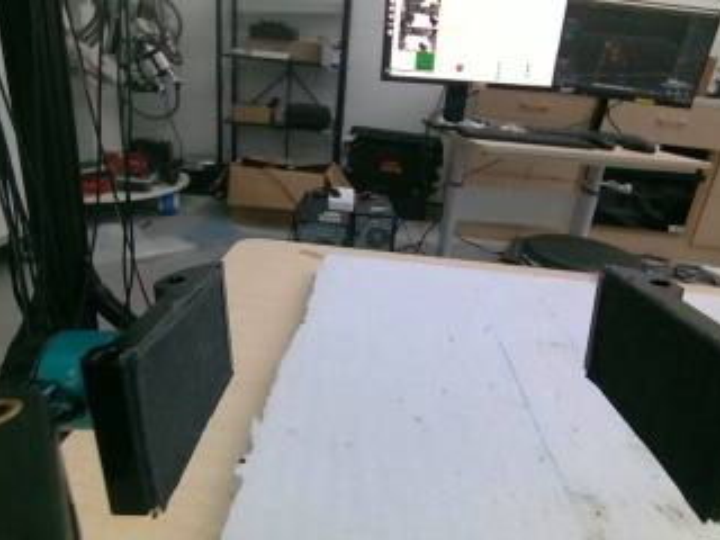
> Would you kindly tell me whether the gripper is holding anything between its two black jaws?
No, there is nothing held between the jaws.
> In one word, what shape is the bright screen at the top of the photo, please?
Rectangular
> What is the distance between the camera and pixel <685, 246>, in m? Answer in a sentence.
Pixel <685, 246> appears at a camera distance of 2.69 m.
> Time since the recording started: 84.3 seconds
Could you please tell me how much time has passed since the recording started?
84.3 seconds
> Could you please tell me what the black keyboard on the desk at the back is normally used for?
Typing on a computer
